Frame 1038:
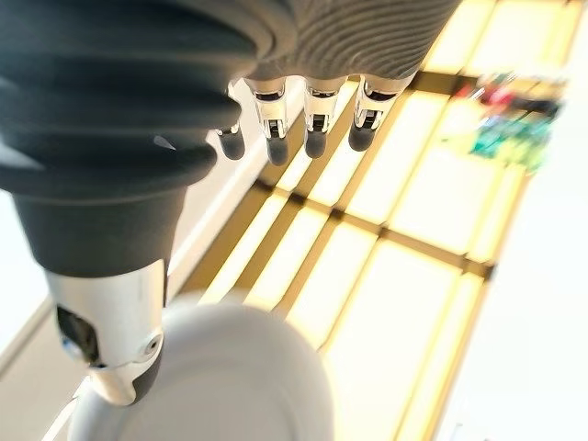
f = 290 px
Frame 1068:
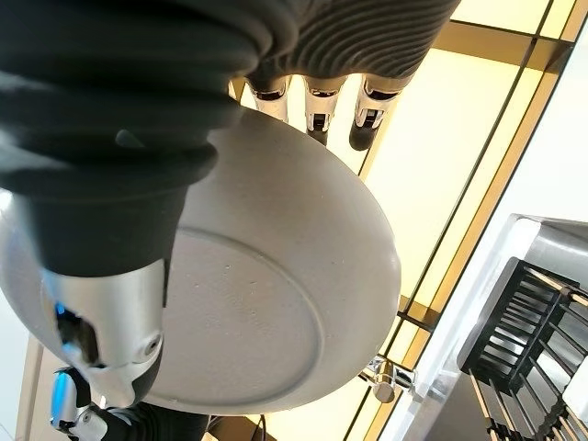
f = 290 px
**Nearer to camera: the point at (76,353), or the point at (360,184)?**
the point at (76,353)

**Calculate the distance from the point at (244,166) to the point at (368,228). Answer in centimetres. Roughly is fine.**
about 6 cm

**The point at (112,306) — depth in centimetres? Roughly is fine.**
about 6 cm

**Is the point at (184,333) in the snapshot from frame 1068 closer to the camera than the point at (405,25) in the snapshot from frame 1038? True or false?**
false

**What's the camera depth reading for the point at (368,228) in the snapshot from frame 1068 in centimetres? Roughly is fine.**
about 13 cm

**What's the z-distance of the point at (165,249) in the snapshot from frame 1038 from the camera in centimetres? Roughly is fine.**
about 7 cm

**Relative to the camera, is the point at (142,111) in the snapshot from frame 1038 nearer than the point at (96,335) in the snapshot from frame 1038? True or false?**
true

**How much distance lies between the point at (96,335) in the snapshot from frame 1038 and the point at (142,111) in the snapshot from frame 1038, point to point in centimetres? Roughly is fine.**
about 5 cm

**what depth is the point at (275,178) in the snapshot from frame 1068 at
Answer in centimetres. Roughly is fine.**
about 11 cm

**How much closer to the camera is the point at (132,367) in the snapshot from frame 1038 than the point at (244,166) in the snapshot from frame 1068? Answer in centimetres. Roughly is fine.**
3 cm

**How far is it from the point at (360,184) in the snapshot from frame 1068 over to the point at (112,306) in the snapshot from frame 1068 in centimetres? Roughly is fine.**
about 10 cm

